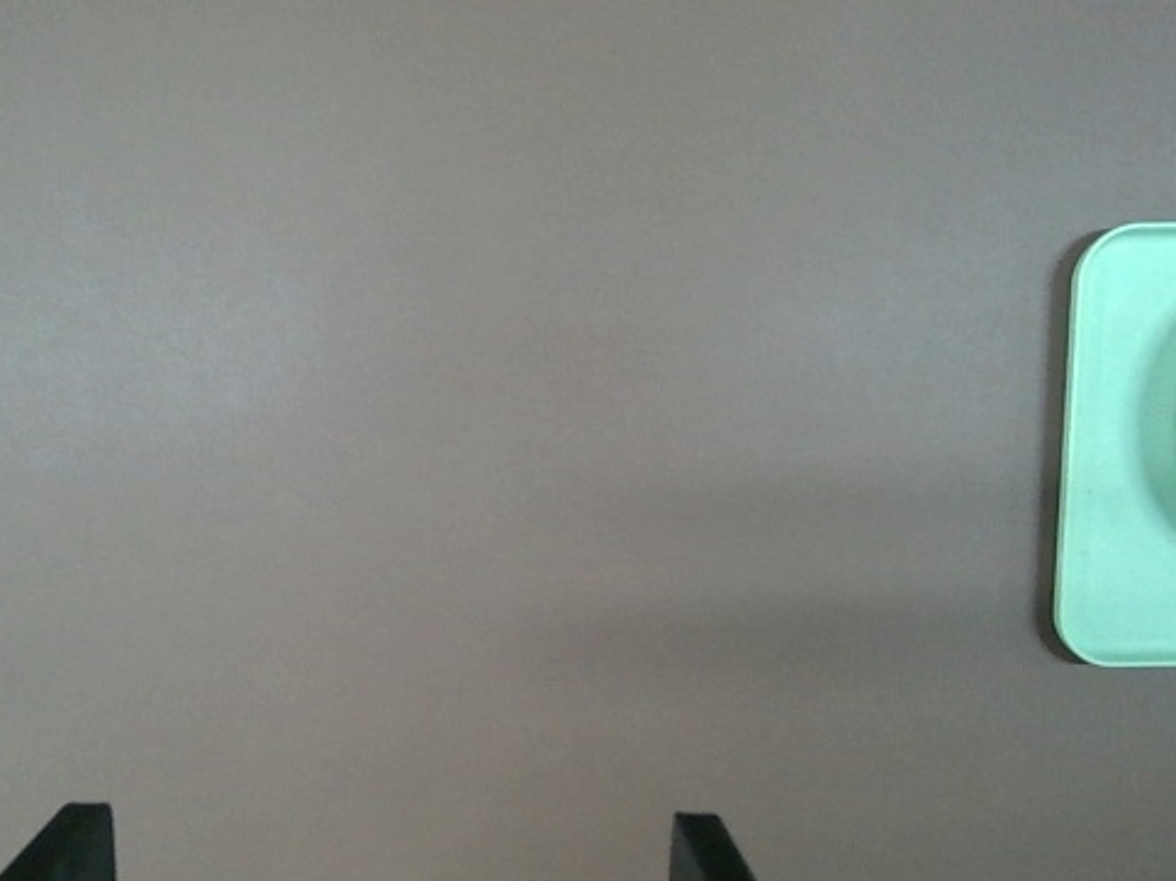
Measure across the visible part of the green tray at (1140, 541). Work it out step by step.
Actual size ≈ 26.7 cm
Opposite edges: (1139, 225), (1139, 665)
Size in the image = 665 − 225 = 440 px
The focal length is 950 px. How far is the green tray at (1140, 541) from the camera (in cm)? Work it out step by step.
Distance from the camera = focal length × actual size / size in the image = 950 × 26.7 / 440 = 57.6 cm
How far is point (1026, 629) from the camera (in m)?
0.581
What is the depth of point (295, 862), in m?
0.593
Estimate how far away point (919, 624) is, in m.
0.580
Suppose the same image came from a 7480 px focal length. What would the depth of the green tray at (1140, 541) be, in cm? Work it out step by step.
Distance from the camera = focal length × actual size / size in the image = 7480 × 26.7 / 440 = 453.9 cm
